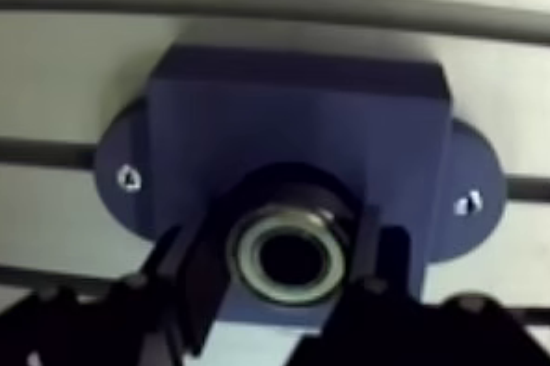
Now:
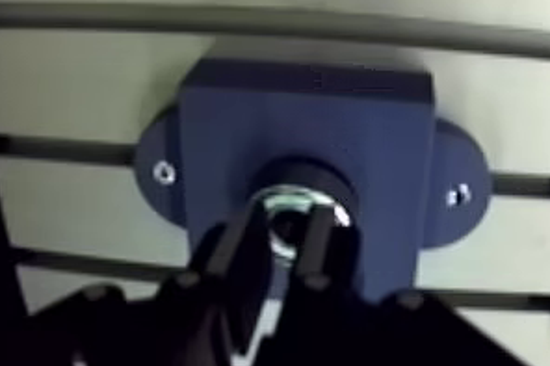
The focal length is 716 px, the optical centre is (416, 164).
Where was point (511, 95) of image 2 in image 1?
[519, 88]
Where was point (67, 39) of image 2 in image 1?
[7, 23]
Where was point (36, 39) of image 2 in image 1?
out of view
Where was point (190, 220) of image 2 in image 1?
[149, 232]
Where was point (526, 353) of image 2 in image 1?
out of view
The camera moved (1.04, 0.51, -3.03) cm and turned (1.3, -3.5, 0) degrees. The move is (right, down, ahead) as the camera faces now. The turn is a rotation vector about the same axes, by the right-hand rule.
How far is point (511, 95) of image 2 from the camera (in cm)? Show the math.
Same point in image 1: (519, 88)
Lens distortion: small
Without the rotation = (519, 88) rotated by (-1.3, 3.5, 0) degrees = (564, 104)
Parallax in x = 564 - 511 = 53 px
Pixels from centre = 564 - 416 = 148 px
Depth = (focal length * move right - pixels from centre * move ahead) / parallax = (716 * 1.04 - 148 * (-3.03)) / 53 = (744.64 - (-448.44)) / 53 = 1193.08 / 53 = 22.5 cm
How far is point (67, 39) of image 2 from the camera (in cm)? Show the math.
Same point in image 1: (7, 23)
Lens distortion: too large to triangulate
Estimated depth ≈ 21.5 cm
